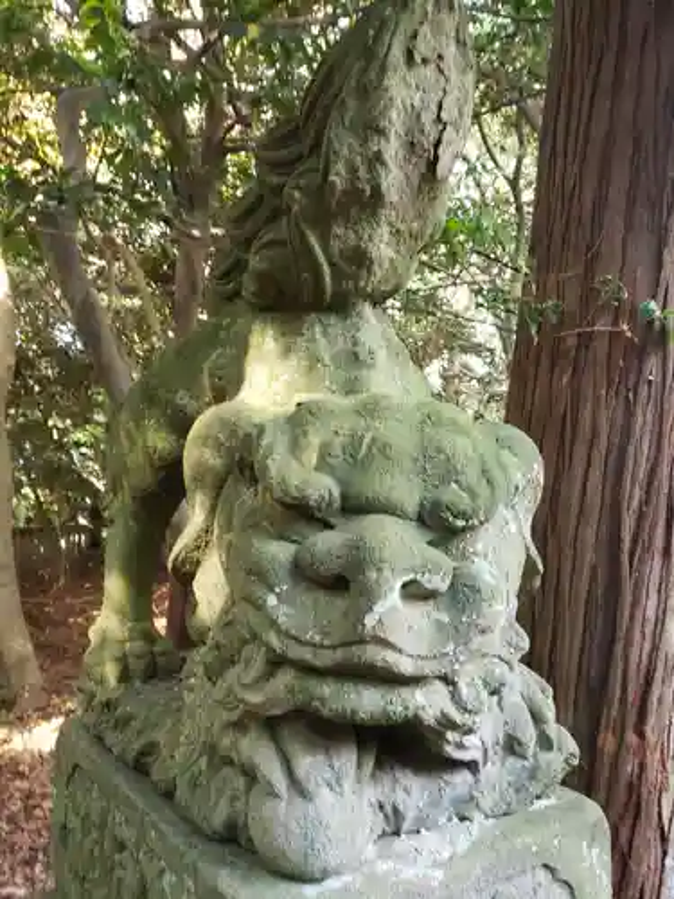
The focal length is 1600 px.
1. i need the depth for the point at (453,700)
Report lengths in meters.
1.29 meters, roughly.
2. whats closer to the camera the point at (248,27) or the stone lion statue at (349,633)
The stone lion statue at (349,633) is the nearer one.
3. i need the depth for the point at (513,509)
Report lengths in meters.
Depth: 1.38 meters.
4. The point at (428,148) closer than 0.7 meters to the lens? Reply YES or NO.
NO.
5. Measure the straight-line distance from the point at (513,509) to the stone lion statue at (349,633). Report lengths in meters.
They're about 0.21 meters apart.
